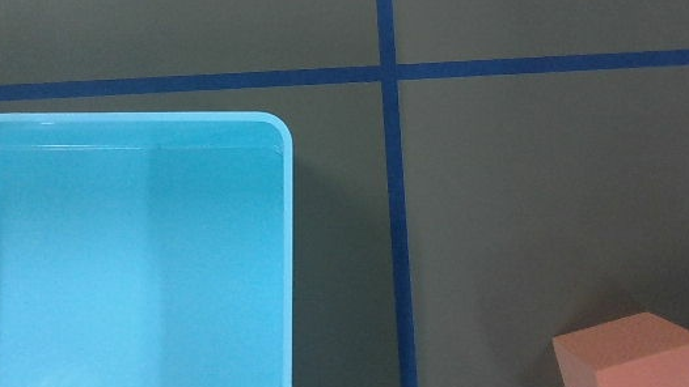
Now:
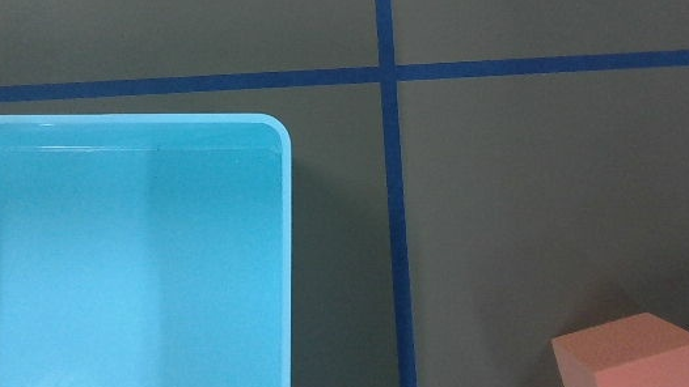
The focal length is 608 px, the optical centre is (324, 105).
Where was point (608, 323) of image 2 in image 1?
[609, 322]
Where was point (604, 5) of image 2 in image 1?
[605, 5]
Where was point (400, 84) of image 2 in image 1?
[401, 83]
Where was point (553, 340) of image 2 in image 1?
[554, 339]
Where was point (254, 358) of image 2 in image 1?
[255, 357]
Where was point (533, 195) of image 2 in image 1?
[534, 194]
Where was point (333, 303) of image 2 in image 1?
[334, 303]
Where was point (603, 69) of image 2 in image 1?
[604, 69]
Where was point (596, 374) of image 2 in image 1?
[597, 373]
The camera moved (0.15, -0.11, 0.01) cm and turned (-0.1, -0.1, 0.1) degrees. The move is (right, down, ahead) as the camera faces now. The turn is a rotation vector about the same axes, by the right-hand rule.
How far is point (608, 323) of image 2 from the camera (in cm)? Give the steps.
Same point in image 1: (609, 322)
Lens distortion: small
Corrected for the turn = (609, 322) rotated by (0.1, 0.1, -0.1) degrees = (610, 320)
Shift in y = 320 - 323 = -3 px, too small to triangulate
Estimated depth ≈ 37.0 cm
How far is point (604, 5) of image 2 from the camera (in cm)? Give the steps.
Same point in image 1: (605, 5)
Lens distortion: small
Corrected for the turn = (605, 5) rotated by (0.1, 0.1, -0.1) degrees = (606, 3)
Shift in x = 606 - 604 = 2 px, too small to triangulate
Estimated depth ≈ 39.2 cm
